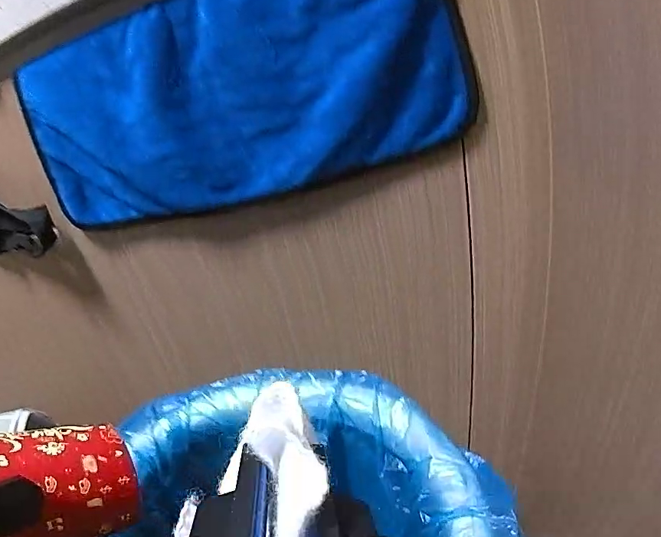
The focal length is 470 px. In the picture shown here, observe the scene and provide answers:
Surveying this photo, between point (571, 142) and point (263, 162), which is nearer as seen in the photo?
point (571, 142)

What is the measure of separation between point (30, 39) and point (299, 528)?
0.414m

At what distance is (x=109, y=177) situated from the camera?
349 mm

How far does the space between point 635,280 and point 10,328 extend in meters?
0.581

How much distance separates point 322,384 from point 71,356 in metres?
0.343

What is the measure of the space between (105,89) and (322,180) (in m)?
0.183

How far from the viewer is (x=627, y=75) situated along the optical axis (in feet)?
0.535

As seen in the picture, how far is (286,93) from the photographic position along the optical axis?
32.0 cm

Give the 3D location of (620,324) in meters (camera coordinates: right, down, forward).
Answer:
(0.152, 0.023, 0.211)

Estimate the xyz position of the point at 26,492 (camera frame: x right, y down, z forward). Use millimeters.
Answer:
(-102, 73, 121)

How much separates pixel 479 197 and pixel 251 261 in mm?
195

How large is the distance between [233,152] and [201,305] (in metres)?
0.152

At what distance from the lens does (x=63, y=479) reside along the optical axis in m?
0.139

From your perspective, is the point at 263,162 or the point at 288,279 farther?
the point at 288,279

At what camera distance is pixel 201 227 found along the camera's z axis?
0.383 meters

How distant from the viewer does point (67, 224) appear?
15.26 inches

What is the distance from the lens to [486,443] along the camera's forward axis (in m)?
0.487

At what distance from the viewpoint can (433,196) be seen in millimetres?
359

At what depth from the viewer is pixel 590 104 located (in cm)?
21.0

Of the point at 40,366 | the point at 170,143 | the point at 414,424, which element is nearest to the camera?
the point at 414,424

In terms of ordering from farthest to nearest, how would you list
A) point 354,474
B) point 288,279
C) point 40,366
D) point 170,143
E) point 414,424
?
point 40,366 > point 288,279 > point 170,143 > point 354,474 > point 414,424

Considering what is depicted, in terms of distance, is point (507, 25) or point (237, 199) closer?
point (507, 25)

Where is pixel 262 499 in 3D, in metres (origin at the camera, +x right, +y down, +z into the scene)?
(-0.012, 0.043, 0.079)
